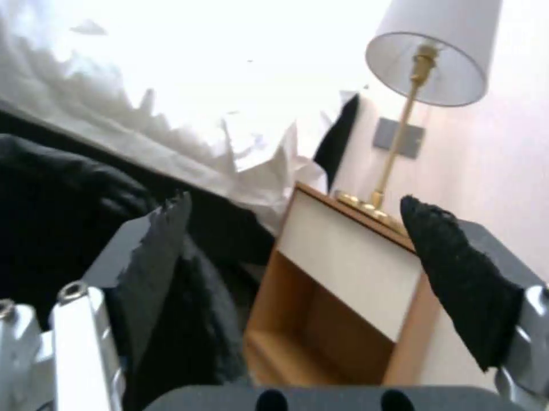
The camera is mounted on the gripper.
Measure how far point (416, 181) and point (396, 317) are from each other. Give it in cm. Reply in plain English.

approx 54.7 centimetres

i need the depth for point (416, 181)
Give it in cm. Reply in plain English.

Somewhere near 101.8 centimetres.

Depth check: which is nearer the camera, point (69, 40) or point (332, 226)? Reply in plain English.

I'd say point (69, 40).

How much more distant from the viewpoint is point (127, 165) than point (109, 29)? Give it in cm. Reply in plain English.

11.4 centimetres more distance.

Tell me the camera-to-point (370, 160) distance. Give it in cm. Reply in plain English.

Roughly 113.4 centimetres from the viewpoint.

